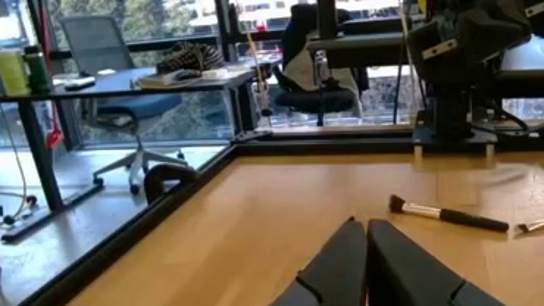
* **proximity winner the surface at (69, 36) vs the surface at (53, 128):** surface at (69, 36)
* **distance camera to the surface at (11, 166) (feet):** 12.7
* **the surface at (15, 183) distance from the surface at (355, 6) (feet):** 8.8
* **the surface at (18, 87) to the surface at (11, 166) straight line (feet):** 5.1
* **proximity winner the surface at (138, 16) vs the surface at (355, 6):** surface at (355, 6)
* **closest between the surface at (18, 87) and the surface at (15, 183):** surface at (18, 87)
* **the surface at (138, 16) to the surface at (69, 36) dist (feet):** 1.8
